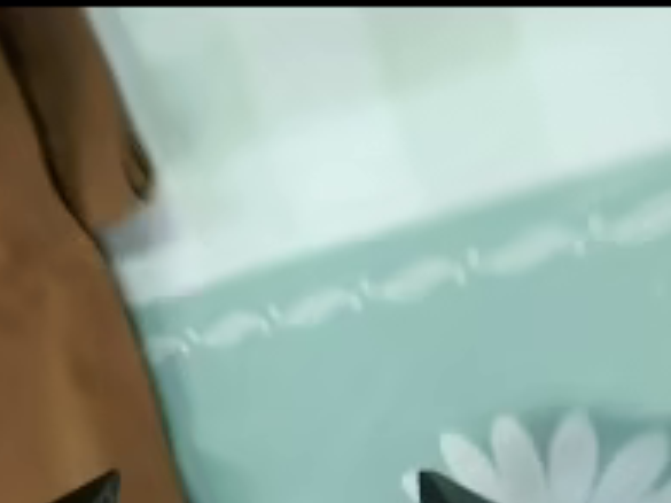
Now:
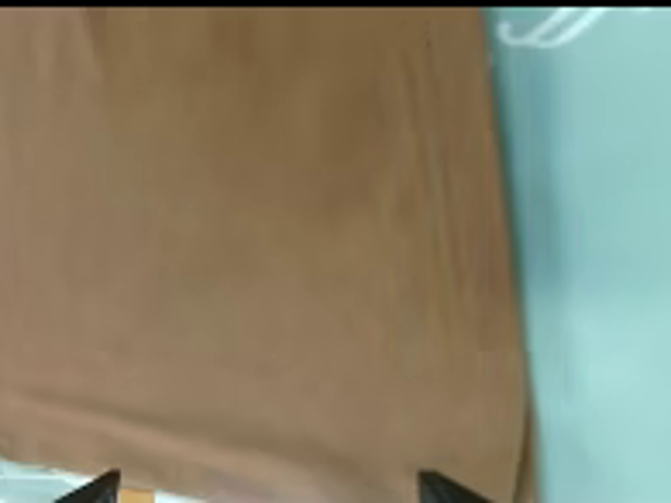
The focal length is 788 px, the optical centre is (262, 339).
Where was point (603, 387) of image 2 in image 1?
out of view
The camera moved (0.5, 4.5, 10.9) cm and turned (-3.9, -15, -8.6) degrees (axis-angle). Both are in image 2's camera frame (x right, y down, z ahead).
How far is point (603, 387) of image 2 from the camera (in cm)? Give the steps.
Same point in image 1: out of view, so can't triangulate
Depth: about 20.6 cm
